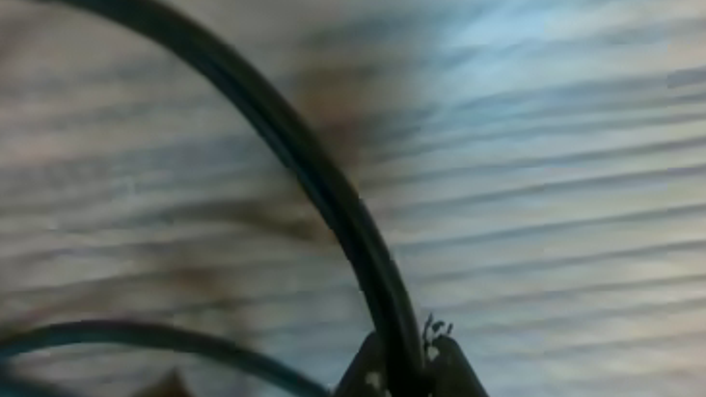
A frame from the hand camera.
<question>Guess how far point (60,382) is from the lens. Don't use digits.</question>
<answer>fifteen centimetres</answer>
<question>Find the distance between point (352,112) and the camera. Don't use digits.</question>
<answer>fourteen centimetres</answer>
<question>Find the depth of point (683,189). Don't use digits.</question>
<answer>fourteen centimetres</answer>
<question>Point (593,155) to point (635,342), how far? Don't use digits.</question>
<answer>five centimetres</answer>
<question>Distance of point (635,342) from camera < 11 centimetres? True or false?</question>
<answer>false</answer>
